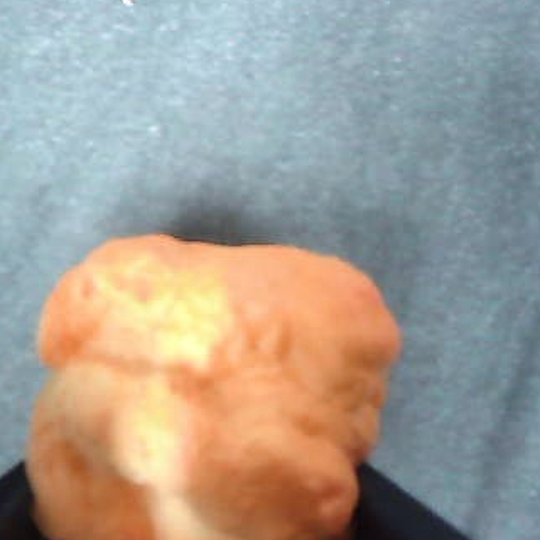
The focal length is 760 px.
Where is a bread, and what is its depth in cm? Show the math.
Location: (208, 404)
Endpoints: (27, 464), (358, 494)
Apparent span = sqrt((358 - 27)^2 + (494 - 464)^2) = 332 px
Real span ≈ 4.5 cm
Depth = focal length * real span / apparent span = 760 * 4.5 / 332 = 10.3 cm
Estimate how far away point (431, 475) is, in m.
0.14
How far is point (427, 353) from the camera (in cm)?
14.5
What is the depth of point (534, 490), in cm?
14.1
